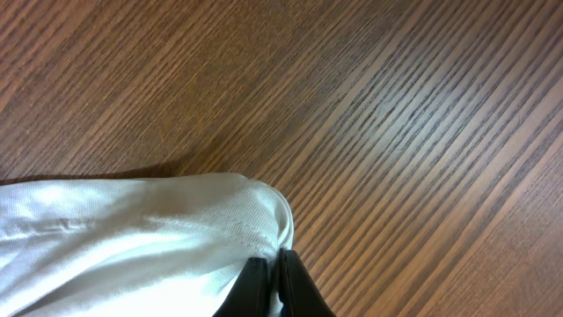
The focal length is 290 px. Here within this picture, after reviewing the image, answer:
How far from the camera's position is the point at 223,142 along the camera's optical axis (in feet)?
0.483

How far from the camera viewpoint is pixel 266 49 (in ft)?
0.471

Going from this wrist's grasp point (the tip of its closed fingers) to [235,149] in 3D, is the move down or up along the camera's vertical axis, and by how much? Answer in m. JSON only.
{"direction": "up", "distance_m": 0.039}

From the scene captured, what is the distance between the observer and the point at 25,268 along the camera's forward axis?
0.137m

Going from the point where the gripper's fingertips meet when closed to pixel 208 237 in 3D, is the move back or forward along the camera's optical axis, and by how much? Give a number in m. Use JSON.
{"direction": "forward", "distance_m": 0.043}

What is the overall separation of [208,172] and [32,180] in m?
0.080

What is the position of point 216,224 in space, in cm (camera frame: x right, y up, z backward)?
(-2.9, -3.1, -13.4)

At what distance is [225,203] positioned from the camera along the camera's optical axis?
13.5cm

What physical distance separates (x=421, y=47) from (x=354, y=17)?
4.5 cm

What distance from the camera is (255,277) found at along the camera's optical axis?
2.79 inches

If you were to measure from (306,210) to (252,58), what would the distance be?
0.289 ft

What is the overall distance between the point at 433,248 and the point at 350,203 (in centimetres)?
7.2

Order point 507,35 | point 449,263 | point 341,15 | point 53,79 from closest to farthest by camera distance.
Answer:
point 53,79 < point 341,15 < point 507,35 < point 449,263

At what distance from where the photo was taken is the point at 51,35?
12.3 cm

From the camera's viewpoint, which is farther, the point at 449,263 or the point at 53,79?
the point at 449,263

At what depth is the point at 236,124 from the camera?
14.7 centimetres

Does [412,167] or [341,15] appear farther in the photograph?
[412,167]

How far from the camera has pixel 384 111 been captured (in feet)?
0.535

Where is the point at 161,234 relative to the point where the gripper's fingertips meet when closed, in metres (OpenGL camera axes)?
(-0.057, -0.003, -0.044)

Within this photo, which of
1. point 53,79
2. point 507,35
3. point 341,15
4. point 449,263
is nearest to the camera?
point 53,79

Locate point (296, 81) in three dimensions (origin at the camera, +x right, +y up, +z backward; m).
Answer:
(0.009, 0.040, -0.149)

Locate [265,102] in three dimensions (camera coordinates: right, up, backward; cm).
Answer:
(-0.7, 2.8, -14.8)

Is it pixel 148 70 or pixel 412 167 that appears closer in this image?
pixel 148 70

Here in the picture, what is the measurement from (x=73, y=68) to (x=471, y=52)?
212 millimetres

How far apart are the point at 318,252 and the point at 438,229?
0.084m

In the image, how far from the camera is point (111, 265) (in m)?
0.142

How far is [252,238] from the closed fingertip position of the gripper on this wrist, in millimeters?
38
